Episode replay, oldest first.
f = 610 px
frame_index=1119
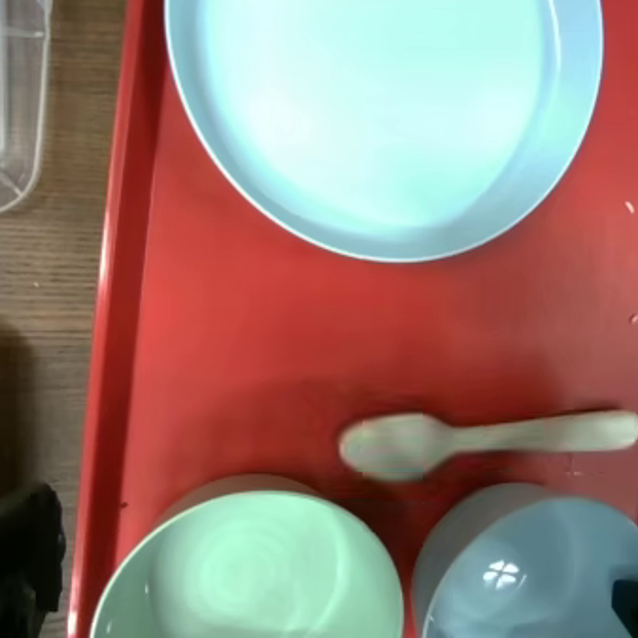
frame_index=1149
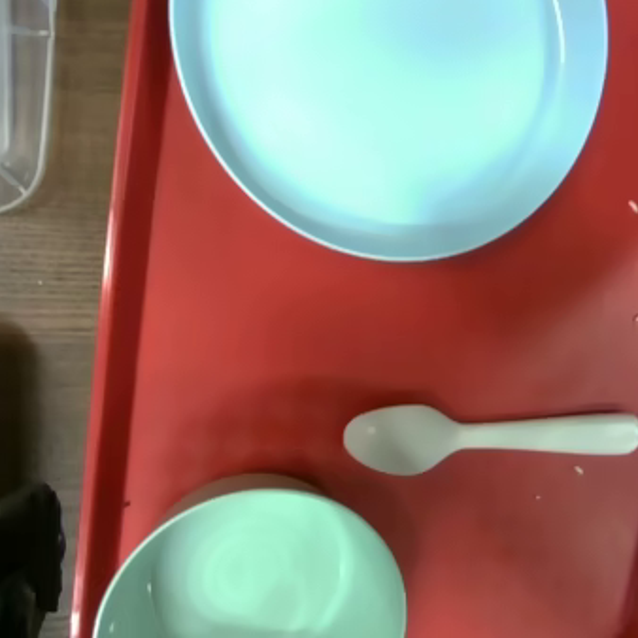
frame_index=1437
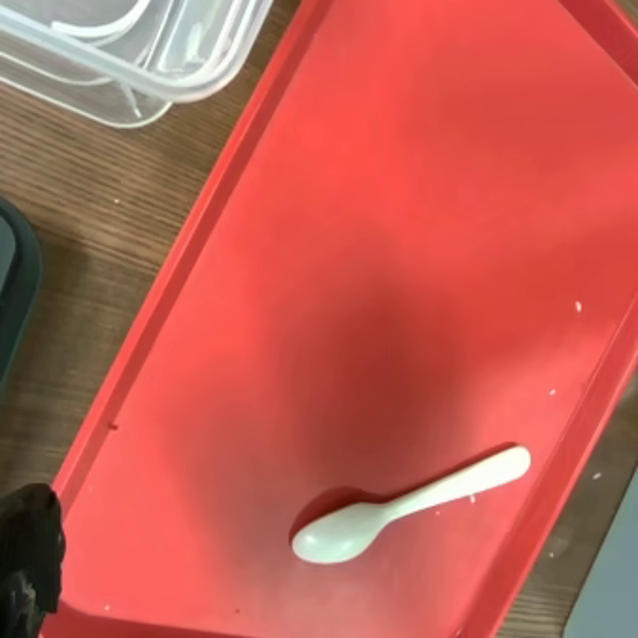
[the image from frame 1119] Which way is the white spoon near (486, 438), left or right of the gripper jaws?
Right
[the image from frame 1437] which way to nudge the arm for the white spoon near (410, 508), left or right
Right
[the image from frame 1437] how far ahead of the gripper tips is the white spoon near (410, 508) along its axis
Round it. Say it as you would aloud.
Twenty centimetres
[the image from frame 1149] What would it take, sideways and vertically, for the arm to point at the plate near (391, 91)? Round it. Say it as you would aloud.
Right one centimetre; up four centimetres
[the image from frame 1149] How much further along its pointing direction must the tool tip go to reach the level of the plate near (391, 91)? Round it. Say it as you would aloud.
Twenty-one centimetres
